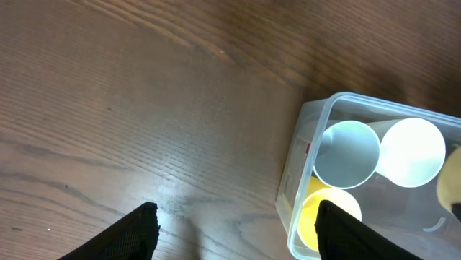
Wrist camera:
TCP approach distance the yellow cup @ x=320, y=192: 15 cm
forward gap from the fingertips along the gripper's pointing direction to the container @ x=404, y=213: 20 cm
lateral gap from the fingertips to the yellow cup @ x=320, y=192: 11 cm right
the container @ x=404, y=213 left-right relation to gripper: right
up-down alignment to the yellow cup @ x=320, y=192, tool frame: 12 cm down
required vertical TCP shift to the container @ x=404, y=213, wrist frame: 21 cm down
